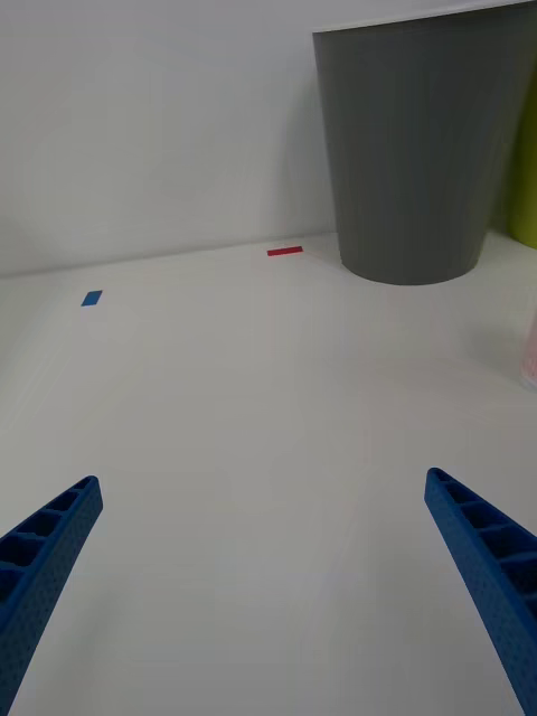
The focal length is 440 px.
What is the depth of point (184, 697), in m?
0.182
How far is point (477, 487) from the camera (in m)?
0.250
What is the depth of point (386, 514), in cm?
24.4
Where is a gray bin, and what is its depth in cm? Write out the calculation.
Location: (416, 145)
Edges: (424, 17), (456, 276)
Size in pixels = sqrt((456 - 424)^2 + (276 - 17)^2) = 261 px
Real size ≈ 23.3 cm
Distance from the camera = focal length * real size / size in pixels = 440 * 23.3 / 261 = 39.3 cm
